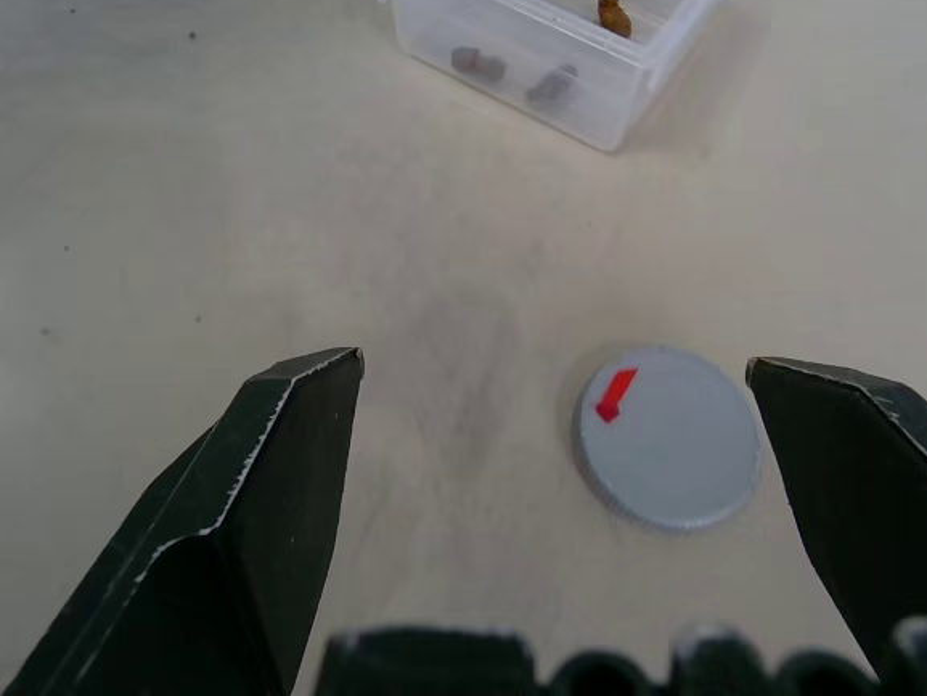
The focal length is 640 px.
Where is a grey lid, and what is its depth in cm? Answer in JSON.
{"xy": [672, 455], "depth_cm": 15.6}
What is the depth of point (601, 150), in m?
0.234
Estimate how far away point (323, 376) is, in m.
0.086
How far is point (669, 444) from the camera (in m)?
0.158
